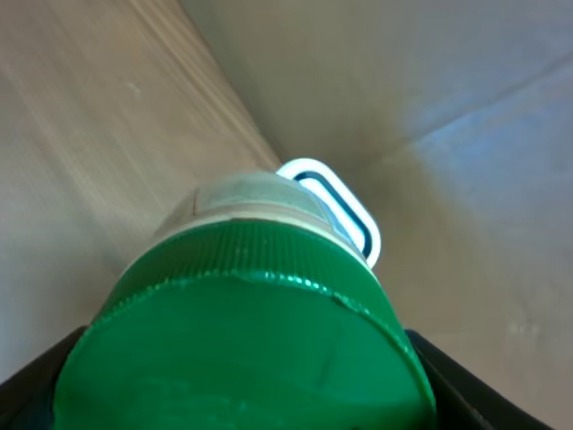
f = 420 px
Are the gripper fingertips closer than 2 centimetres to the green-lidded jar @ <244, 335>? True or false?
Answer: False
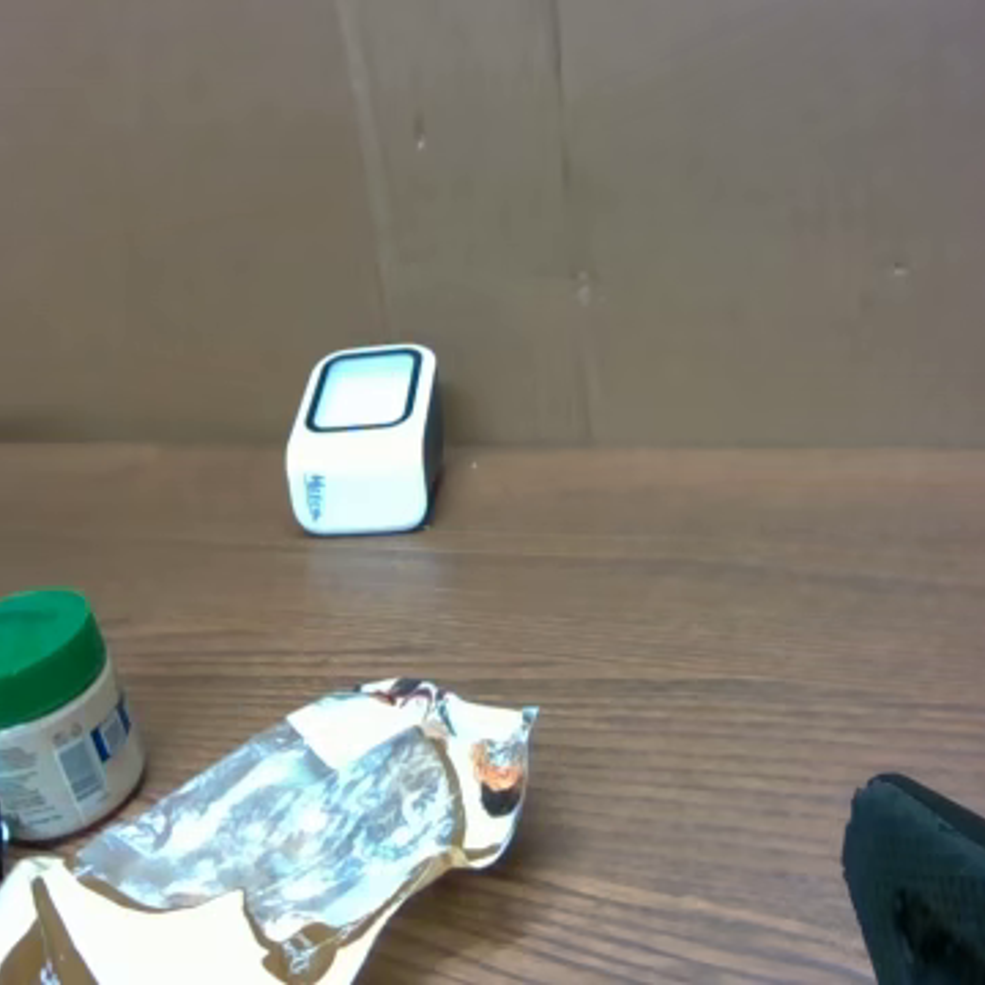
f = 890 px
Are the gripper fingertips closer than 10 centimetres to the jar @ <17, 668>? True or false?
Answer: False
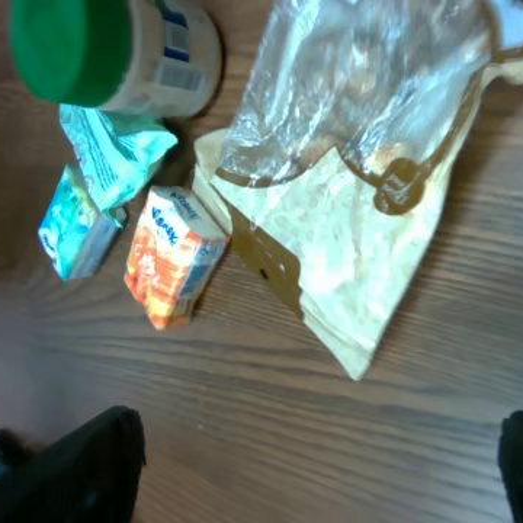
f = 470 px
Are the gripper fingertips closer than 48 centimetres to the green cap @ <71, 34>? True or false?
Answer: True
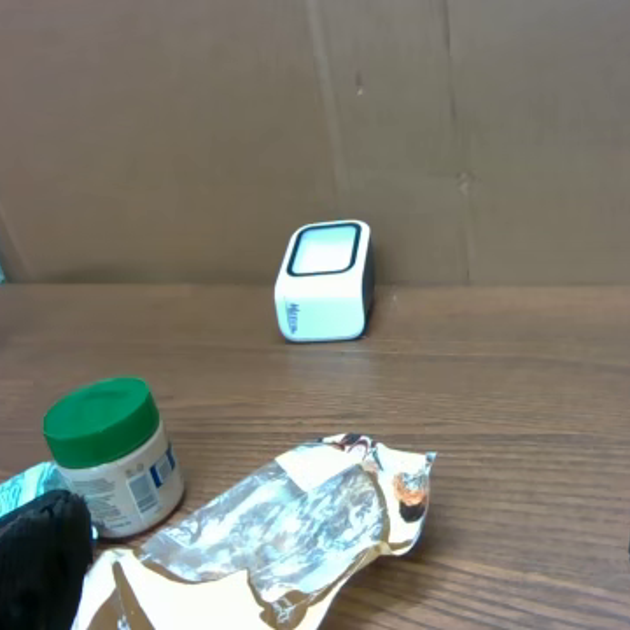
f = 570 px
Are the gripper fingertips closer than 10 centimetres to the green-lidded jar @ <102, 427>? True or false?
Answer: False
